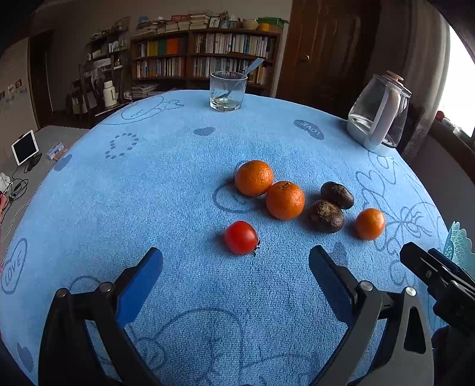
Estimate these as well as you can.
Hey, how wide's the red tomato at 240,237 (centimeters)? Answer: 2.6 cm.
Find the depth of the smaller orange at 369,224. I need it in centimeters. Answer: 15.5 cm.
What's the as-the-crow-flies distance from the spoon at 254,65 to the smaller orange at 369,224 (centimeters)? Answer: 30.3 cm.
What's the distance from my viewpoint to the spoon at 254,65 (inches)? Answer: 10.4 in.
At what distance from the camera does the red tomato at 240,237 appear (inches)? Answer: 5.4 in.
